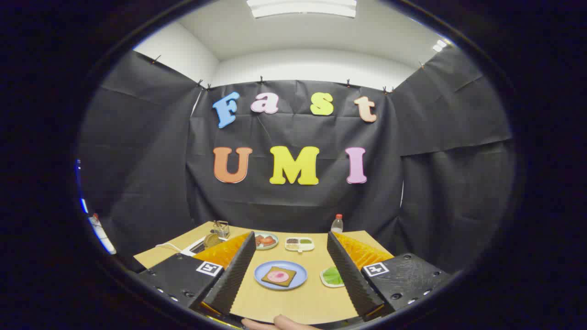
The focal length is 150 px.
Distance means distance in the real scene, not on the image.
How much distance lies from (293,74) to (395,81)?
45.80 inches

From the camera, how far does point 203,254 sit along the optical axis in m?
0.077

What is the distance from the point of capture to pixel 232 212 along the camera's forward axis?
3.247 ft

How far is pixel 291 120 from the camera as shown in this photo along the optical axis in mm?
1082

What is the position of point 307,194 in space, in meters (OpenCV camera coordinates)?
(0.069, 0.213, 1.037)

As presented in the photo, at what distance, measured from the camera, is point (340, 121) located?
1.079m

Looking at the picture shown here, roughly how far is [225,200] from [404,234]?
1.416 meters

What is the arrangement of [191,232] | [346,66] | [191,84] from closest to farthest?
[191,232] < [191,84] < [346,66]

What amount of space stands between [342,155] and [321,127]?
0.291m

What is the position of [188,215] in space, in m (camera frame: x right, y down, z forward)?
(-0.901, 0.442, 0.901)

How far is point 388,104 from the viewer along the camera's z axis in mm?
1033

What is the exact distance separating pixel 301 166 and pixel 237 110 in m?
0.770

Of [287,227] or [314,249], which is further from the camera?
[287,227]

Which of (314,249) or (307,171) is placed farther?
(307,171)

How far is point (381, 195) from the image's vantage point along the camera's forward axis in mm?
1003

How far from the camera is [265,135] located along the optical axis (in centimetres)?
107.5

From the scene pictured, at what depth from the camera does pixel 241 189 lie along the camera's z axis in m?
1.025
